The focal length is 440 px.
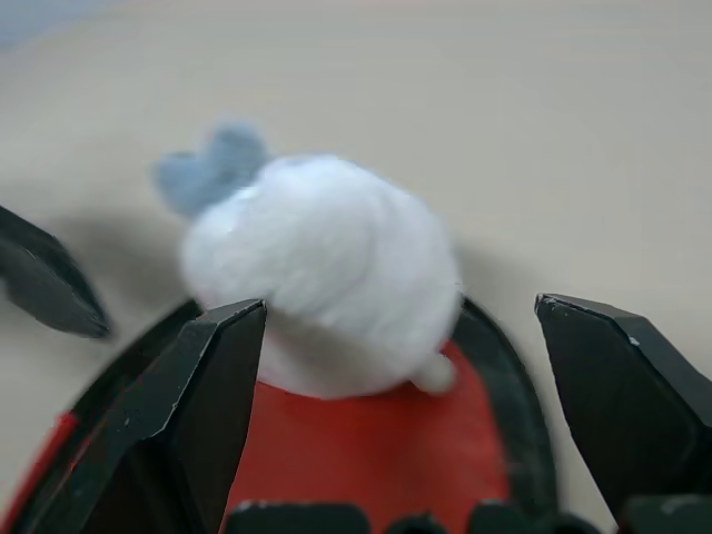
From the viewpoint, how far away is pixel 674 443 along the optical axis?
6.0 cm

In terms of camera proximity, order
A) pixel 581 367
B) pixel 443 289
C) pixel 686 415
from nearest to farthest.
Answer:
pixel 686 415 < pixel 581 367 < pixel 443 289

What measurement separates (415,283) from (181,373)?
63mm

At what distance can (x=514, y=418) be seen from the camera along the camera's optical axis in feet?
0.470

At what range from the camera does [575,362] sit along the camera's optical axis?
0.085 m

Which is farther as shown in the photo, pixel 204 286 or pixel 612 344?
pixel 204 286

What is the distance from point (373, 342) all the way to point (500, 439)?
0.214 feet

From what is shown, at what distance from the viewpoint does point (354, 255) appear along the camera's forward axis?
101mm

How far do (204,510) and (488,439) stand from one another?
0.334 ft

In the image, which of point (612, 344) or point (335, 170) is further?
point (335, 170)

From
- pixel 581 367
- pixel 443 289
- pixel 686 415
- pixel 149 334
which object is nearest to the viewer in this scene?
pixel 686 415

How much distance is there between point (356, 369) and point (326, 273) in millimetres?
27

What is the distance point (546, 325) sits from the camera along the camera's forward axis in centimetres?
9.9

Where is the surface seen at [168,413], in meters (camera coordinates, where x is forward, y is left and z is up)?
(0.059, 0.024, -0.020)

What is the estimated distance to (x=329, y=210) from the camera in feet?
0.327

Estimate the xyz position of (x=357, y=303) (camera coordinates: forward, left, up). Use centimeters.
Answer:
(10.4, -0.2, -0.9)

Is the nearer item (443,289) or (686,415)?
(686,415)

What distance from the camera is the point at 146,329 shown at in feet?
0.638

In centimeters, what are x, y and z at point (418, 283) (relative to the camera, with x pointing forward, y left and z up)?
(11.1, -1.7, -0.4)

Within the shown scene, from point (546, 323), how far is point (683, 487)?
0.140ft

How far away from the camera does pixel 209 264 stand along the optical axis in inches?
4.29

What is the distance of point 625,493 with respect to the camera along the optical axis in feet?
0.228

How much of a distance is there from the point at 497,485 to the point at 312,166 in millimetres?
104
